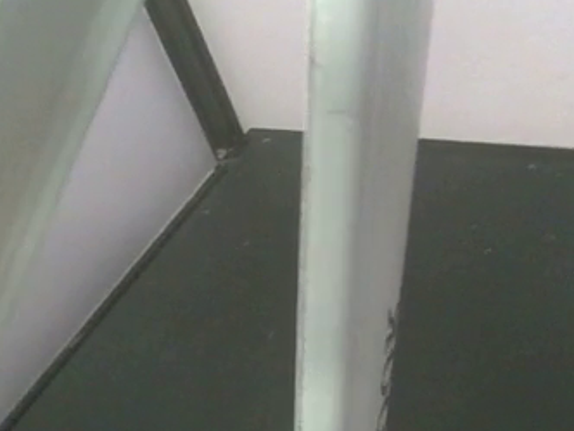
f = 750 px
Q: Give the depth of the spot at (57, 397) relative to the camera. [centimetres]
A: 56.3cm
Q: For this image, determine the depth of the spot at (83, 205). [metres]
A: 0.683m
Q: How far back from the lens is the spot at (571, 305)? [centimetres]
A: 47.2cm
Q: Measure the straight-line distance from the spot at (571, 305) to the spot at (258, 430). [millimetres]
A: 217mm
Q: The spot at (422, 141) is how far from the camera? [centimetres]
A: 66.5cm
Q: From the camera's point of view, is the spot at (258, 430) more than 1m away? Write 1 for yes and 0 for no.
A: 0
